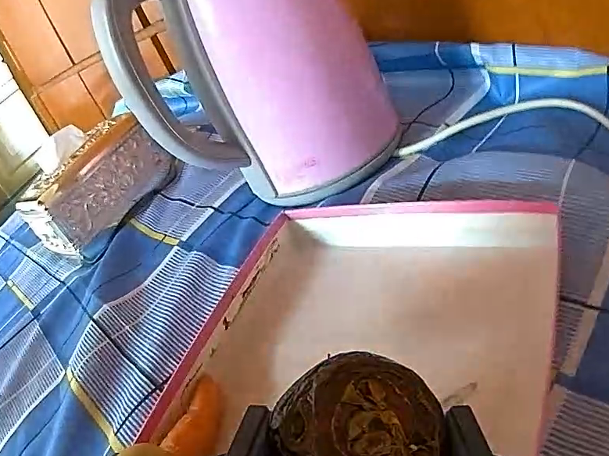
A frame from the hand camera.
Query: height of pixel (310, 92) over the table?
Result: 9 centimetres
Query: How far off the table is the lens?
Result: 21 centimetres
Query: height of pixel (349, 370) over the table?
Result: 12 centimetres
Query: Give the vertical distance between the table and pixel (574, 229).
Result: 0 centimetres
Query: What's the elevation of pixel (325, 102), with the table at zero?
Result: 7 centimetres
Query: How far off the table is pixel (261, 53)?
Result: 13 centimetres
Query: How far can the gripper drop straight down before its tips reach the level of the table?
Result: 10 centimetres
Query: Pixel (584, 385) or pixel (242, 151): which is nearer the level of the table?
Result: pixel (584, 385)
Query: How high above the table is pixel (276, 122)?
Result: 8 centimetres
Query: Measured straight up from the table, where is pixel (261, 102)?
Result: 9 centimetres
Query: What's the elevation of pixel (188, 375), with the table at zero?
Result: 3 centimetres
